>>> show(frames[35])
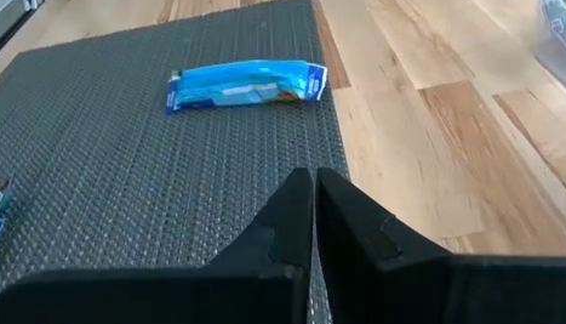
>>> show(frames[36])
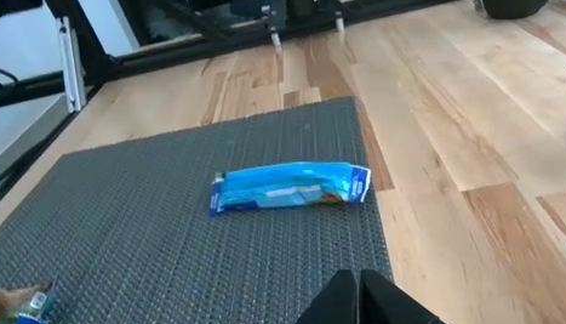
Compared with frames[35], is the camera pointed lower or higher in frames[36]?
Higher
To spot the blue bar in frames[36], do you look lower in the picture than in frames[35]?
Yes
